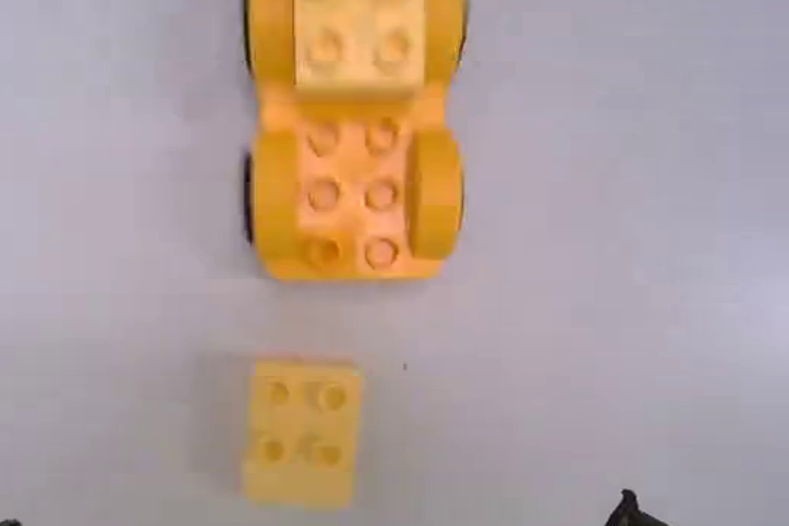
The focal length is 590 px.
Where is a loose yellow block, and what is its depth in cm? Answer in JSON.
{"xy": [302, 438], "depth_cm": 17.9}
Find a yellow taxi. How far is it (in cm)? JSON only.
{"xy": [353, 208], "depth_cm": 16.8}
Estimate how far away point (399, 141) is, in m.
0.17
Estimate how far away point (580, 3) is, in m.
0.19
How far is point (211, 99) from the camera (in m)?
0.19
